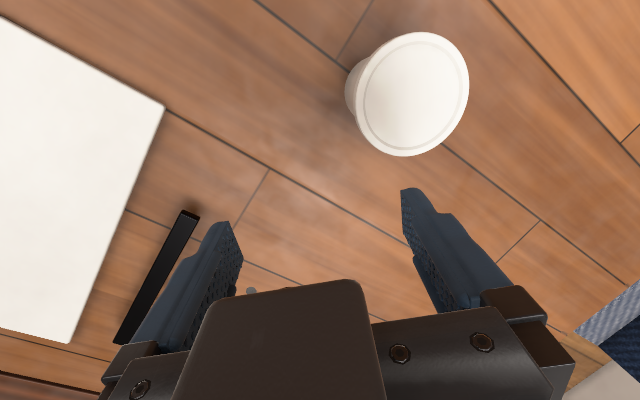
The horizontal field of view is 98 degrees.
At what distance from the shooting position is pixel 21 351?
359mm

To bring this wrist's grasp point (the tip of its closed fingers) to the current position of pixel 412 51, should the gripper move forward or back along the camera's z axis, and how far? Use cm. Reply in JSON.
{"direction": "forward", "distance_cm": 2.1}

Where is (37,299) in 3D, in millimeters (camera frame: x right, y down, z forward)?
(-325, 114, 320)

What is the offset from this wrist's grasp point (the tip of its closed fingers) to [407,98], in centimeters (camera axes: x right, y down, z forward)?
(6.1, -8.4, 3.3)

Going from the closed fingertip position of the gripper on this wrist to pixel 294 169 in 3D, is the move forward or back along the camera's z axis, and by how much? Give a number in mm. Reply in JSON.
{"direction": "forward", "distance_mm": 140}

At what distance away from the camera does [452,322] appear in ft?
0.21

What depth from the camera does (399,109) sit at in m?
0.19

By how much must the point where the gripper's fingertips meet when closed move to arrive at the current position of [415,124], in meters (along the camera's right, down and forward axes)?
(0.070, -0.069, 0.042)

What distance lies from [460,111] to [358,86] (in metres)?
0.08

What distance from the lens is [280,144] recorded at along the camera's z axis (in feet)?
0.93

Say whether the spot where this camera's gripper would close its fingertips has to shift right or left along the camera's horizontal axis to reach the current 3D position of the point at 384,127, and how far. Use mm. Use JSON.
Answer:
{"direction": "right", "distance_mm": 47}

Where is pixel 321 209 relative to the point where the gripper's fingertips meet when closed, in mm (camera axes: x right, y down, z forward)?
(3, -4, 164)

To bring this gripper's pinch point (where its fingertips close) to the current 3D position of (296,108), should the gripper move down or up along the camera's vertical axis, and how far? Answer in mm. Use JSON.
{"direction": "up", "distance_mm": 104}

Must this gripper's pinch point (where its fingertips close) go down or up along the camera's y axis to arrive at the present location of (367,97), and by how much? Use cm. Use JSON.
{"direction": "up", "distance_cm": 8.4}

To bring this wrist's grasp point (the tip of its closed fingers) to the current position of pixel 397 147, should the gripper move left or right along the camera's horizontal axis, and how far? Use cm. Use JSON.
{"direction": "right", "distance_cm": 5.8}

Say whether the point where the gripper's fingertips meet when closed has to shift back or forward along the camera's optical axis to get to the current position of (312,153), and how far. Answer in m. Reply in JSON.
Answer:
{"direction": "forward", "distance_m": 0.135}

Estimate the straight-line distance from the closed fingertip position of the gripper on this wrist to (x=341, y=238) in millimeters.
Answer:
189

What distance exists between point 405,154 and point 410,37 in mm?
75

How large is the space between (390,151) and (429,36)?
75 mm

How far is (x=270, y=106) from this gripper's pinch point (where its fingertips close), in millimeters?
159
